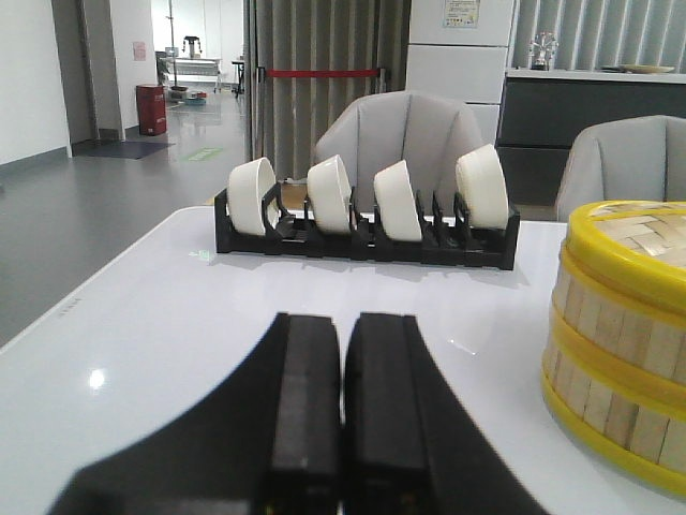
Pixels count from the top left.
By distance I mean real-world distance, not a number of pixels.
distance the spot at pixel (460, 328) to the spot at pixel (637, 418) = 21.0 cm
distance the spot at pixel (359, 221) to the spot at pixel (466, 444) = 70.5 cm
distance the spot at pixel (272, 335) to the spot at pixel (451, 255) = 61.8 cm
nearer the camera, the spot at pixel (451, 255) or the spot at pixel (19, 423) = the spot at pixel (19, 423)
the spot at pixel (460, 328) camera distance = 54.6 cm
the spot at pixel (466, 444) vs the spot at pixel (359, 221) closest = the spot at pixel (466, 444)
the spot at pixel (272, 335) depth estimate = 10.3 cm
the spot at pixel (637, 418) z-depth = 35.1 cm
